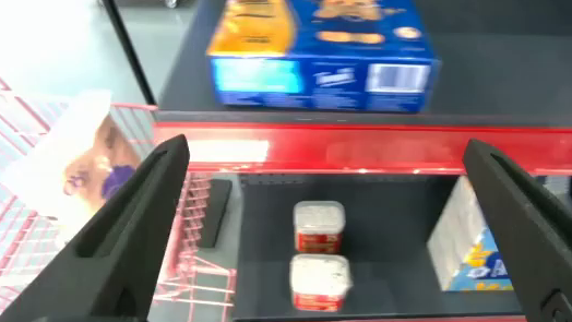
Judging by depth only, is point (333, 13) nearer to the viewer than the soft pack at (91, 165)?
yes
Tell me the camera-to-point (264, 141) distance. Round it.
about 27 cm
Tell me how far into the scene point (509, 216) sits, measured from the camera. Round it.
about 10 cm
